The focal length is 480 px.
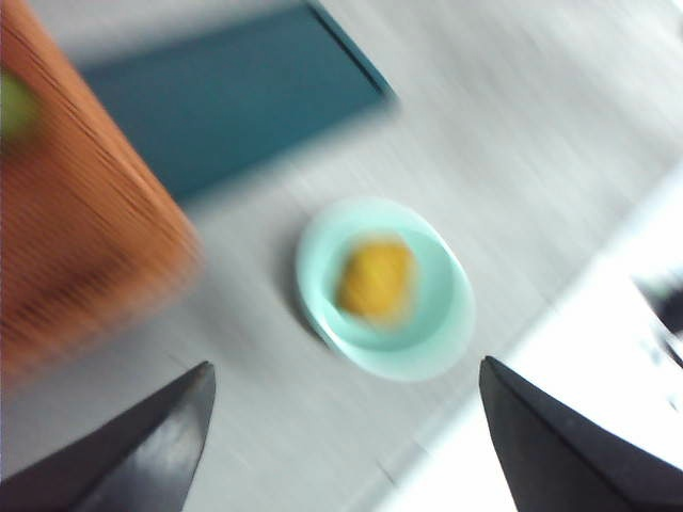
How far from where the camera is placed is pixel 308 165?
0.413m

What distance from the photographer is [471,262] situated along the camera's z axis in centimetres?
43.2

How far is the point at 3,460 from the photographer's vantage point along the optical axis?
267mm

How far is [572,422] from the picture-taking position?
0.088 m

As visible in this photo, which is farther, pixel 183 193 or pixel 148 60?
pixel 148 60

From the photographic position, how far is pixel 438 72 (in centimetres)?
51.6

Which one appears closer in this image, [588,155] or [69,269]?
[69,269]

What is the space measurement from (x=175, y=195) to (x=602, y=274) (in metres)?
0.402

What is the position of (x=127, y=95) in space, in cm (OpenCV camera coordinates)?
(-17.2, -12.5, 37.8)

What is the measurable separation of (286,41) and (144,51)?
128mm

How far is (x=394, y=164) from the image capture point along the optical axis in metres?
0.445

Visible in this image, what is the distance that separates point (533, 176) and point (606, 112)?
0.573 feet

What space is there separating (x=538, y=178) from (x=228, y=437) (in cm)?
38.8

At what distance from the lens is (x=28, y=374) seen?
287mm

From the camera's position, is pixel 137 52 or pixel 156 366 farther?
pixel 137 52

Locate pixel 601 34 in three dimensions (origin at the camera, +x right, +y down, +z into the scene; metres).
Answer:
(0.339, -0.299, 0.655)

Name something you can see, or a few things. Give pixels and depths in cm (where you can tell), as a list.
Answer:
- brown wicker basket (76, 213): 32.3 cm
- teal bowl (455, 337)
- plate (234, 106): 40.8 cm
- orange-brown fruit (375, 280): 33.5 cm

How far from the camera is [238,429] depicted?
1.033 ft
